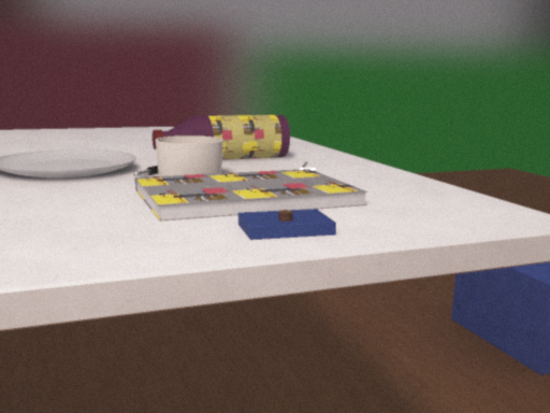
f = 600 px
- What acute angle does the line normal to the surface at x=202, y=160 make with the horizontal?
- 3°
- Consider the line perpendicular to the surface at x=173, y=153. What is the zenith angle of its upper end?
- 88°
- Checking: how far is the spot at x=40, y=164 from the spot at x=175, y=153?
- 24 cm
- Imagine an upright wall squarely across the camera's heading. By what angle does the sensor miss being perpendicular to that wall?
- 77°
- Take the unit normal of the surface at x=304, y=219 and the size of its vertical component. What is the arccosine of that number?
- 2°
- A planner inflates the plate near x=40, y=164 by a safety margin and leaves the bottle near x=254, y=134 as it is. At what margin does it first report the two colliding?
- 4 cm
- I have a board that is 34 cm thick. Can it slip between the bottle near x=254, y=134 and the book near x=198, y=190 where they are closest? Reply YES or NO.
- NO
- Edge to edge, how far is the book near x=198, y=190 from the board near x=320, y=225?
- 3 cm
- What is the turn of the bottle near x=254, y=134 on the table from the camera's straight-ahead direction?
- 69°
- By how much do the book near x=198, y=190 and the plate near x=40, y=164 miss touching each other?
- 8 cm
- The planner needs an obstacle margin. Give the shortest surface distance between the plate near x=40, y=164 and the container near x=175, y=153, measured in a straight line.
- 5 cm
